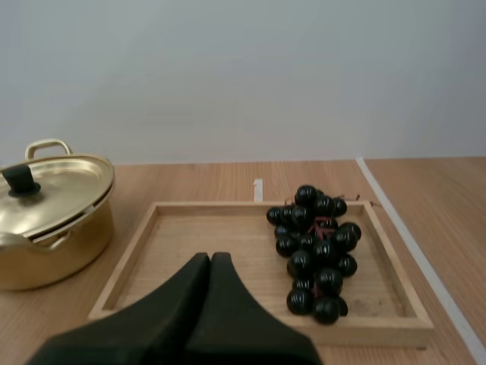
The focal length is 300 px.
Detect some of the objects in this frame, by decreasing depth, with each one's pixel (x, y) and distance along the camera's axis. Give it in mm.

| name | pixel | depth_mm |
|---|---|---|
| black grape bunch | [308, 233] | 282 |
| gold metal pot | [56, 217] | 266 |
| wooden tray | [385, 309] | 243 |

